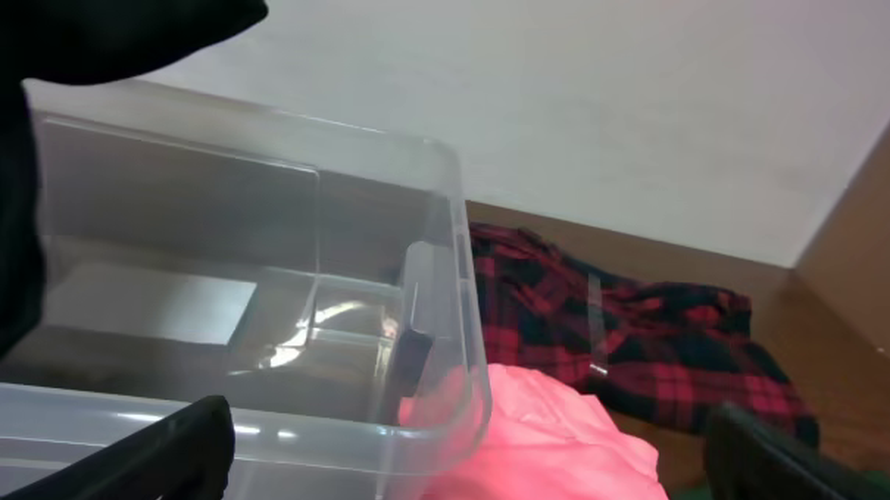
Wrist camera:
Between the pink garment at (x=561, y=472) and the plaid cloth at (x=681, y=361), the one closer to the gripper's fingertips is the pink garment.
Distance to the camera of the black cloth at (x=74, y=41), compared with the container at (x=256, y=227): closer.
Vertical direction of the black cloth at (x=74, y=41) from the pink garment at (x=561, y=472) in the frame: up
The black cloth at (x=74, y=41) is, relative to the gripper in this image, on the left.
